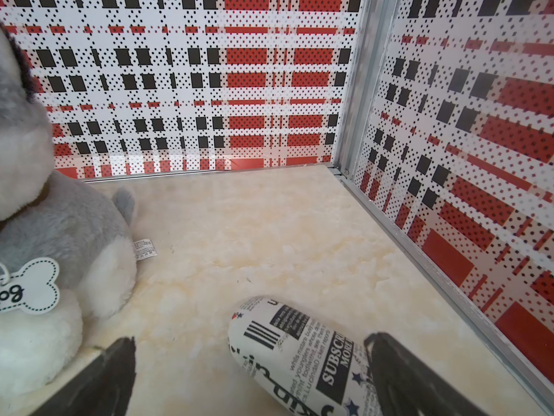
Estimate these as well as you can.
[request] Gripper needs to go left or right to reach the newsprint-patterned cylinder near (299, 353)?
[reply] right
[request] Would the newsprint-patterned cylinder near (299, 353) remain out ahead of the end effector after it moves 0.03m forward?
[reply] yes
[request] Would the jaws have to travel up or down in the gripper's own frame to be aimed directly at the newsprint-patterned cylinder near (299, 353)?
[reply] down
